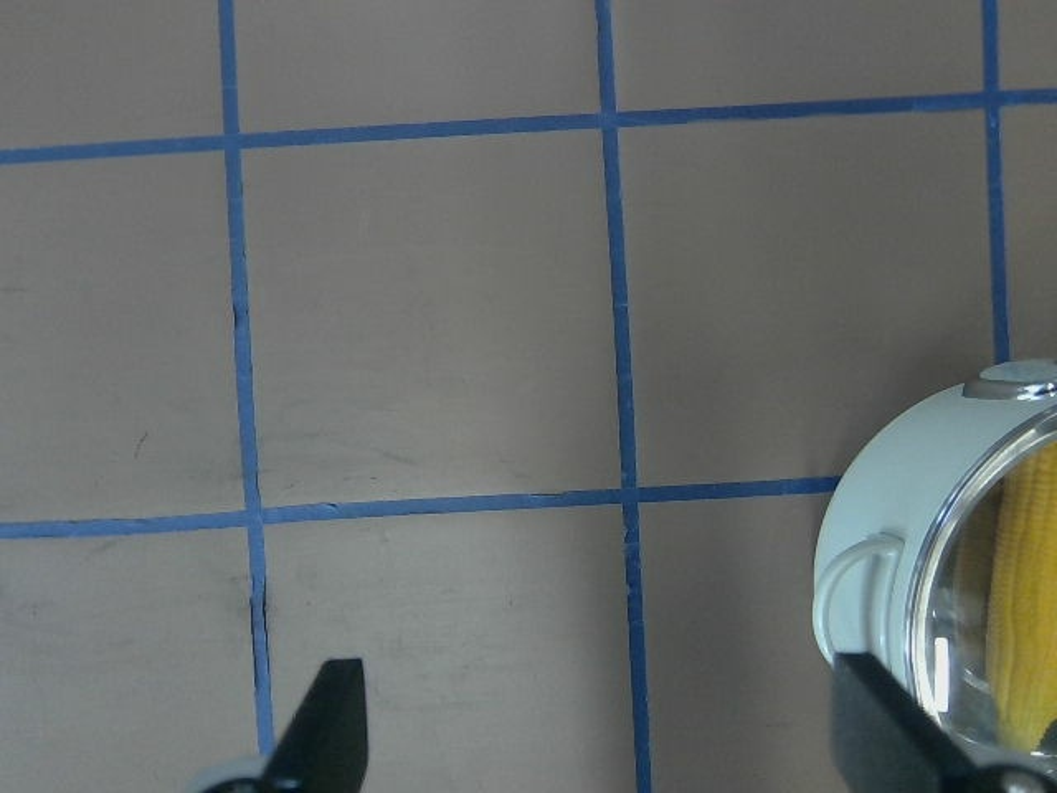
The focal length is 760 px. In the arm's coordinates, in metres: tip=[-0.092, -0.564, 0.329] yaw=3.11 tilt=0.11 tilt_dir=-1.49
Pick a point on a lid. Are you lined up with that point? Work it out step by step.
Lid: pixel (981, 648)
Where the gripper would land: (559, 489)
Offset right in the picture: about 0.239 m
Offset up in the picture: about -0.087 m
Picture right, in the arm's axes = (cos(yaw), sin(yaw)) = (cos(3.11), sin(3.11)) = (-1.000, 0.032)
Picture up, in the arm's axes = (-sin(yaw), cos(yaw)) = (-0.032, -1.000)
Move = offset right * picture right + offset up * picture up = 0.239 * (-1.000, 0.032) + (-0.087) * (-0.032, -1.000) = (-0.236, 0.095) m
Target = tip + move = (-0.092, -0.564) + (-0.236, 0.095) = (-0.328, -0.469) m
Length of the move = sqrt((-0.236)^2 + 0.095^2) = 0.254 m
Lined up (within 0.02 m)? 0.254 >= 0.02, so no
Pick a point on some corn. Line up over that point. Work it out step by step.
Corn: pixel (1021, 610)
Where the gripper would land: (559, 489)
Offset right in the picture: about 0.246 m
Offset up in the picture: about -0.059 m
Picture right, in the arm's axes = (cos(yaw), sin(yaw)) = (cos(3.11), sin(3.11)) = (-1.000, 0.032)
Picture up, in the arm's axes = (-sin(yaw), cos(yaw)) = (-0.032, -1.000)
Move = offset right * picture right + offset up * picture up = 0.246 * (-1.000, 0.032) + (-0.059) * (-0.032, -1.000) = (-0.244, 0.067) m
Target = tip + move = (-0.092, -0.564) + (-0.244, 0.067) = (-0.336, -0.497) m
Length of the move = sqrt((-0.244)^2 + 0.067^2) = 0.253 m
Lined up to begin with (within 0.02 m)? 0.253 >= 0.02, so no
